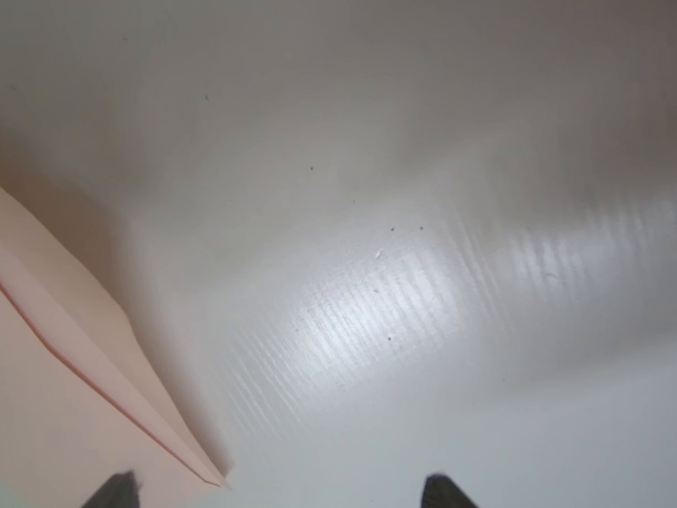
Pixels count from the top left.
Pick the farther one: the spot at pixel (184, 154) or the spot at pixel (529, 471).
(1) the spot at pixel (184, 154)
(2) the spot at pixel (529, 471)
2

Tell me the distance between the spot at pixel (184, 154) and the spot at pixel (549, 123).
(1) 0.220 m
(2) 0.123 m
2

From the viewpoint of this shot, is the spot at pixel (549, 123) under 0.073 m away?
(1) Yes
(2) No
2

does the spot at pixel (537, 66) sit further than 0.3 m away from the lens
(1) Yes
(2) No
2

